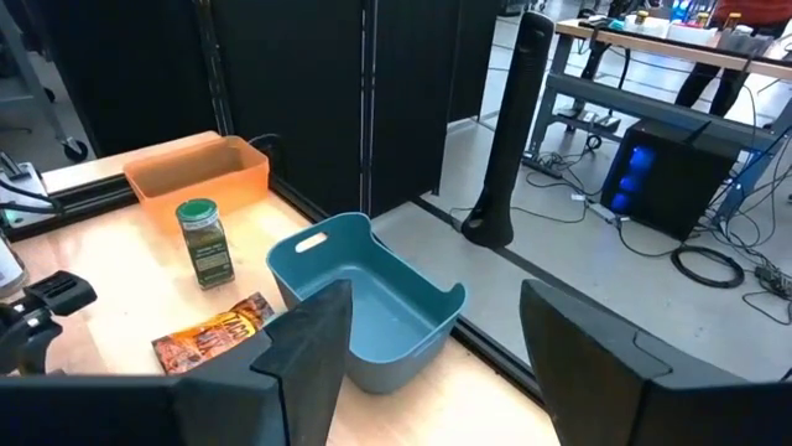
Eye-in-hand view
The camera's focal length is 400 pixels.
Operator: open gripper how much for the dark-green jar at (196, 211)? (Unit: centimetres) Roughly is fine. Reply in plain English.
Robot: The true width of the dark-green jar at (196, 211) is 4 centimetres.
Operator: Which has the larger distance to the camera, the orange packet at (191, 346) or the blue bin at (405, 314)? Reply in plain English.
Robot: Between the orange packet at (191, 346) and the blue bin at (405, 314), the more distant from the lens is the blue bin.
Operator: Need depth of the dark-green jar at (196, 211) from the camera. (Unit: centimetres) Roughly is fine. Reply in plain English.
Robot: The depth of the dark-green jar at (196, 211) is 45 centimetres.
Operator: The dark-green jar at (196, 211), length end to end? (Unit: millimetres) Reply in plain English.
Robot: The longest side of the dark-green jar at (196, 211) is approximately 109 millimetres.
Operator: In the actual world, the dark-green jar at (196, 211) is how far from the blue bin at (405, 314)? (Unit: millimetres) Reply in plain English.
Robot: The dark-green jar at (196, 211) and the blue bin at (405, 314) are 268 millimetres apart.
